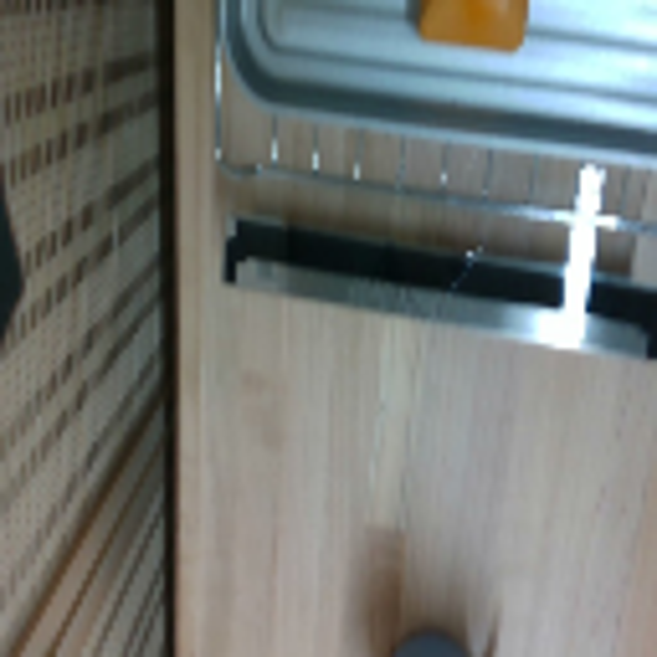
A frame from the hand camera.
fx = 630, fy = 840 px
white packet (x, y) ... white packet not visible
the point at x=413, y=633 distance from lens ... 49 centimeters
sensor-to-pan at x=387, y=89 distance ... 33 centimeters
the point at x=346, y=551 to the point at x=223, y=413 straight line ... 12 centimeters
